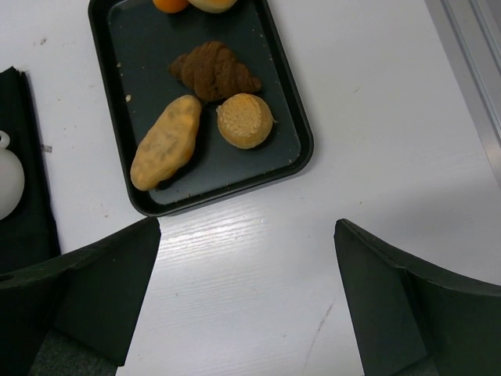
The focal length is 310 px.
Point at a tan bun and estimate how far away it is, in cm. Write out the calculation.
Location: (244, 117)
Edges: (233, 96), (257, 145)
Size in the image = sqrt((257 - 233)^2 + (145 - 96)^2) = 55 px
True size: about 6.3 cm
Distance from the camera = focal length * true size / size in the image = 310 * 6.3 / 55 = 35.5 cm
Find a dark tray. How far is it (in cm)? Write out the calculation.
Location: (138, 38)
Edges: (110, 111), (289, 70)
Size in the image = sqrt((289 - 110)^2 + (111 - 70)^2) = 184 px
True size: about 24.1 cm
Distance from the camera = focal length * true size / size in the image = 310 * 24.1 / 184 = 40.6 cm
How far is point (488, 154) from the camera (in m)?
0.349
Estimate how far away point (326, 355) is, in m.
0.348
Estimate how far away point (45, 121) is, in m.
0.448
